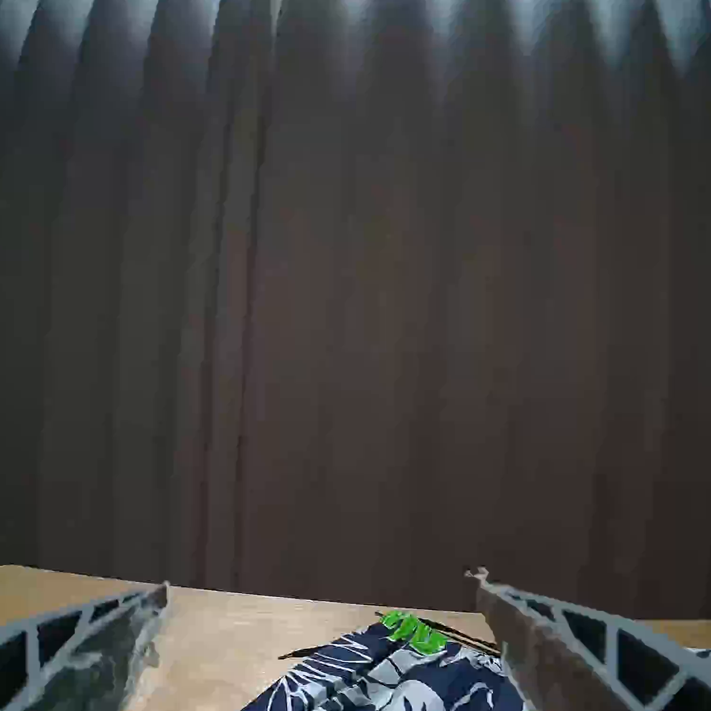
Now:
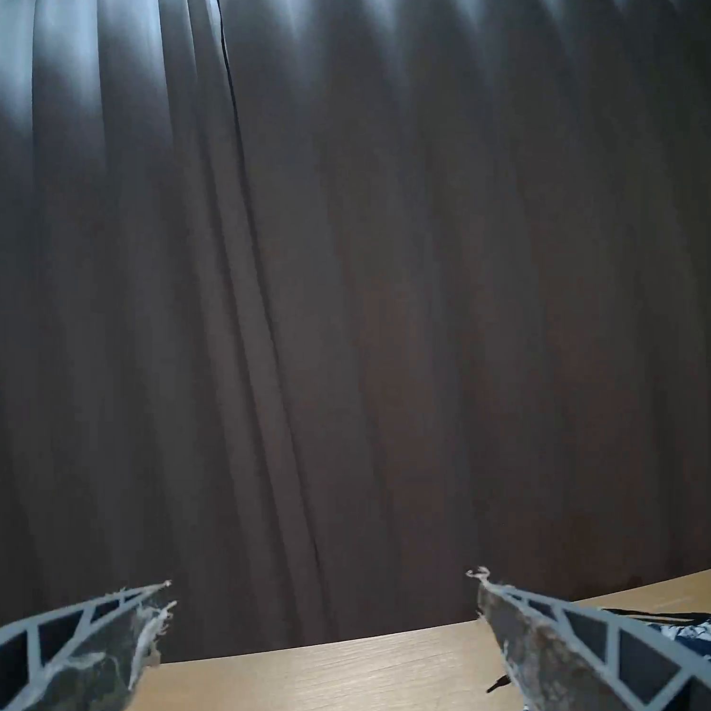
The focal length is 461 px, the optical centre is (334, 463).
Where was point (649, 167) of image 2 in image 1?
[658, 229]
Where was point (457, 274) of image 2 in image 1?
[441, 287]
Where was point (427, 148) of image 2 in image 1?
[445, 158]
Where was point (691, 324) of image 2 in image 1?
[657, 393]
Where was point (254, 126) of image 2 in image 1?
[285, 96]
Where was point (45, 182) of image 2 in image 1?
[78, 103]
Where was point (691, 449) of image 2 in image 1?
[625, 513]
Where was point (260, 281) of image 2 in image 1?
[252, 245]
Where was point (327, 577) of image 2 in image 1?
[245, 544]
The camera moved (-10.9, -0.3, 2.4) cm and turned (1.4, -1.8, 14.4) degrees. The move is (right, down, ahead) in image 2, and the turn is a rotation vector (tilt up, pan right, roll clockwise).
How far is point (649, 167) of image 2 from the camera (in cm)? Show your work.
Same point in image 1: (658, 229)
Lens distortion: too large to triangulate
Depth ≈ 95.7 cm
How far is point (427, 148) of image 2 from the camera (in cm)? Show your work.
Same point in image 1: (445, 158)
Lens distortion: too large to triangulate
Depth ≈ 102.4 cm
